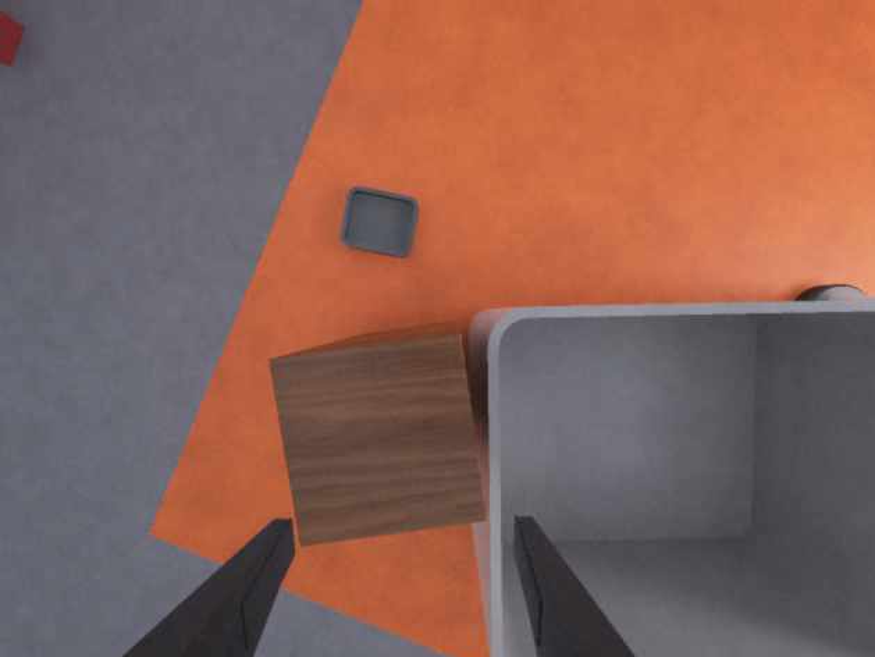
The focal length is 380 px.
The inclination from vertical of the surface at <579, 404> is 90°.
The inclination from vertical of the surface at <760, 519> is 0°.
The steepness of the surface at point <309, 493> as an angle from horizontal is 0°.
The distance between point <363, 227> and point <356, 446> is 11 inches.
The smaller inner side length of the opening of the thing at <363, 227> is 2 inches.
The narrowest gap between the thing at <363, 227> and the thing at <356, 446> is 3 inches.
